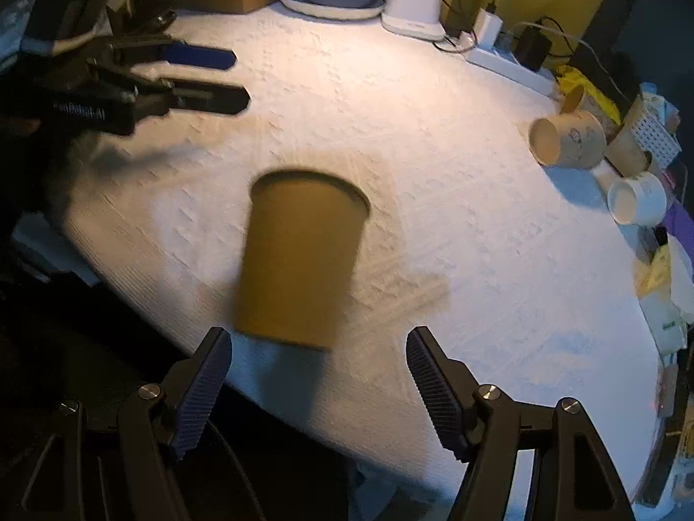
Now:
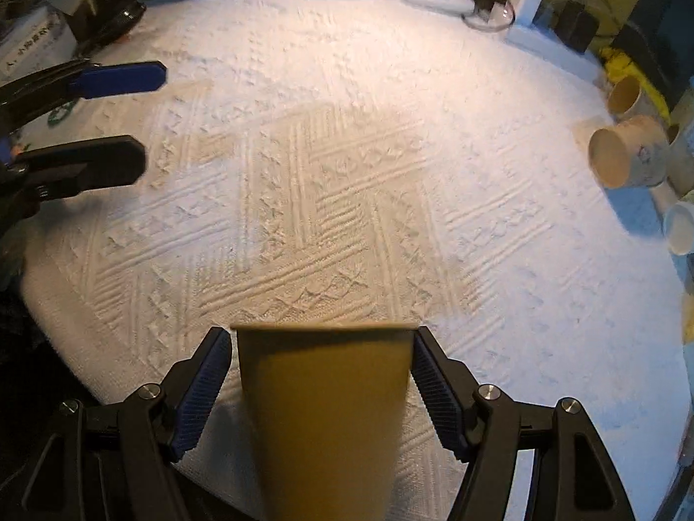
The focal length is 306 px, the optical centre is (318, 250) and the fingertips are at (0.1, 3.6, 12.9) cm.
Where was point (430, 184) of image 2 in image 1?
[390, 148]
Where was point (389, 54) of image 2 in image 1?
[369, 66]
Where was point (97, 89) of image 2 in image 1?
[180, 58]
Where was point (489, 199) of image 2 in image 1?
[437, 161]
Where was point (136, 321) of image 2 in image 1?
[164, 226]
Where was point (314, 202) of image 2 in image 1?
[306, 153]
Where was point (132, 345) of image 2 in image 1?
[158, 242]
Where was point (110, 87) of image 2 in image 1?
[191, 58]
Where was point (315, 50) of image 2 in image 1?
[312, 60]
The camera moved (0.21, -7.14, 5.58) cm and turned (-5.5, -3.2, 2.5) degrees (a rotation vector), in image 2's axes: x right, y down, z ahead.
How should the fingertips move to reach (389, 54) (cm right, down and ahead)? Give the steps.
Match in image 1: (369, 66)
Lens distortion: too large to triangulate
Estimated depth ≈ 22.3 cm
Right of the camera ≈ 6.2 cm
Down from the camera ≈ -17.1 cm
From the fingertips = (right, down, depth) − fingertips = (6.2, -17.1, 22.3) − (0.1, 3.6, 12.9) = (6.1, -20.7, 9.4) cm
Between the fingers? no
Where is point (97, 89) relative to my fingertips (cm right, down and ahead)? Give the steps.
Match in image 1: (180, 58)
Lens distortion: too large to triangulate
Estimated depth ≈ 12.3 cm
Right of the camera ≈ -12.7 cm
Down from the camera ≈ -9.2 cm
From the fingertips = (right, down, depth) − fingertips = (-12.7, -9.2, 12.3) − (0.1, 3.6, 12.9) = (-12.8, -12.8, -0.6) cm
Between the fingers? no
